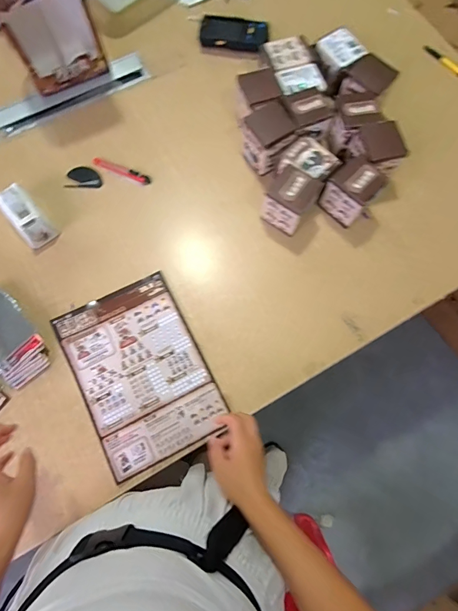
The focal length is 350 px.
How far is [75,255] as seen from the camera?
2.179 ft

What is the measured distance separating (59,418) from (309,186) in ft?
1.87

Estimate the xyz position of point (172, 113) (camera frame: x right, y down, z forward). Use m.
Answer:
(-0.119, -0.408, 0.747)

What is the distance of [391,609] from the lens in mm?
1118

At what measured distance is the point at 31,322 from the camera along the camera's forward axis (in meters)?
0.62

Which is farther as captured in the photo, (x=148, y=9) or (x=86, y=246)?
(x=148, y=9)

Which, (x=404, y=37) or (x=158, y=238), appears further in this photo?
(x=404, y=37)

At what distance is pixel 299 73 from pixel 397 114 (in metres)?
0.27

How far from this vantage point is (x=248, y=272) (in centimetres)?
64.6

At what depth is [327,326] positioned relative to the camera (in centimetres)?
62.2

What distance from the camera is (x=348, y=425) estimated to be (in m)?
1.28

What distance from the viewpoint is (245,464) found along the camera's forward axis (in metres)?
0.46

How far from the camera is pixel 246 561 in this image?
392 mm

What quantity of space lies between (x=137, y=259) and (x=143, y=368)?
0.20 m

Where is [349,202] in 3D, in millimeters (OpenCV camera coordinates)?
(209, -177, 608)

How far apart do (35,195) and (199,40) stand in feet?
1.65

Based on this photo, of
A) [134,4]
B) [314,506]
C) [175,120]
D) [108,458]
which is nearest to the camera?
[108,458]

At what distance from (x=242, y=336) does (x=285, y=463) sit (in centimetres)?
79.1

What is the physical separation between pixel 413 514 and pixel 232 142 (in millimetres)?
1312

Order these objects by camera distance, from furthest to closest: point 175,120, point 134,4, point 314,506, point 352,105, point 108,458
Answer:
point 314,506 > point 134,4 > point 175,120 > point 352,105 > point 108,458

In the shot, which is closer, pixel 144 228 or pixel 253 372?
pixel 253 372

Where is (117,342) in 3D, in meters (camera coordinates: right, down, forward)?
(-0.195, 0.064, 0.616)

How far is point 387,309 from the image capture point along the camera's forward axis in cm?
63.0
